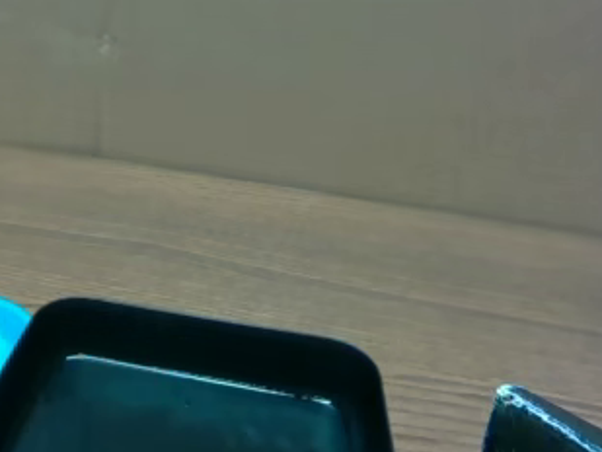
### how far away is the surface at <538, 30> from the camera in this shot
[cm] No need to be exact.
58

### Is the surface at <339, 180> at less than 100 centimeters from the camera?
Yes

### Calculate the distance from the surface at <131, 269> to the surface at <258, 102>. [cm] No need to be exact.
22

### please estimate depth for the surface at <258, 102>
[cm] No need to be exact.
60

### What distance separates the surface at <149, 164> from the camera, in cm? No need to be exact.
63

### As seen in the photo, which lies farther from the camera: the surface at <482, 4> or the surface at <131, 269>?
surface at <482, 4>

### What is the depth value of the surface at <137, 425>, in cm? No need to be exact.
33

